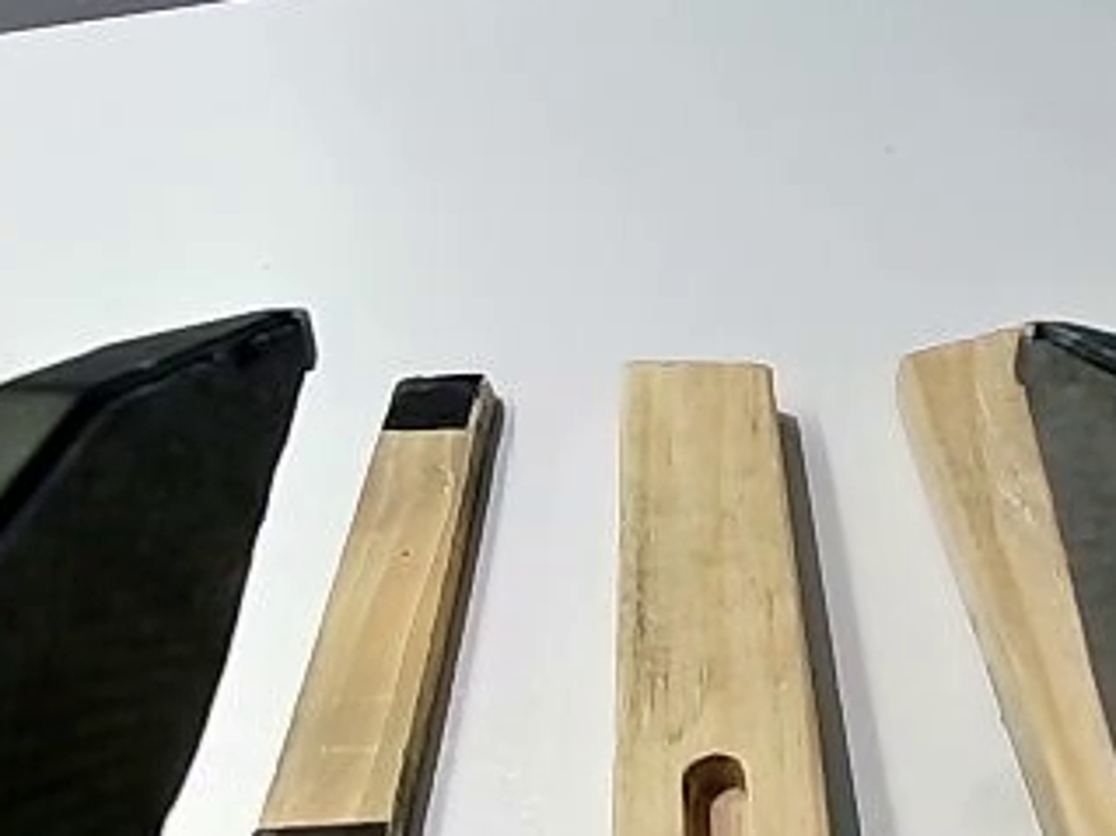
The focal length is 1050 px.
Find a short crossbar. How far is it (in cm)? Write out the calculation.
Pixel: (369, 683)
Opposite edges: (306, 673), (445, 710)
Size in pixels = √((445 − 306)² + (710 − 673)²) = 144 px
Actual size ≈ 2.8 cm
Distance = focal length × actual size / size in pixels = 1050 × 2.8 / 144 = 20.4 cm
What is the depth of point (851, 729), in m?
0.20
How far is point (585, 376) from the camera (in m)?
0.28
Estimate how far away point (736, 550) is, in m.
0.21
